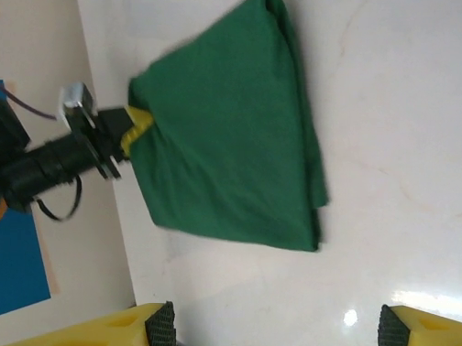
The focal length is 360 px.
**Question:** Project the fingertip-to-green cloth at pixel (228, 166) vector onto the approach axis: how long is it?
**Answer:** approximately 290 millimeters

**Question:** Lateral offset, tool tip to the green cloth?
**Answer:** 51 millimeters left

